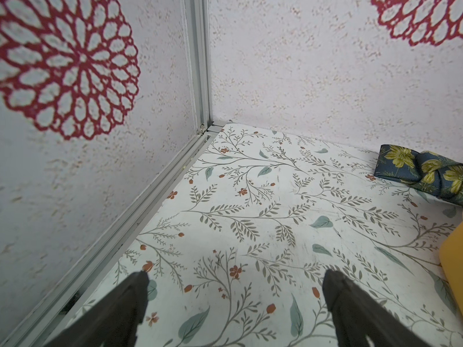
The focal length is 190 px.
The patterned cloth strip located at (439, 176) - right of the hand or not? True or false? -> True.
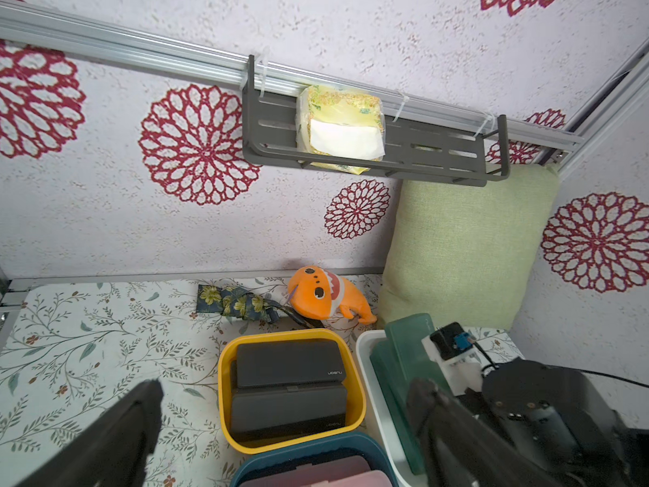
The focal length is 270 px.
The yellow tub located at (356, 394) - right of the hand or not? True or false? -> True.
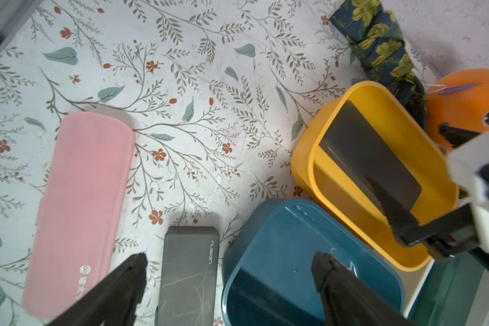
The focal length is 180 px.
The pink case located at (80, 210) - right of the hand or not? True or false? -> False.
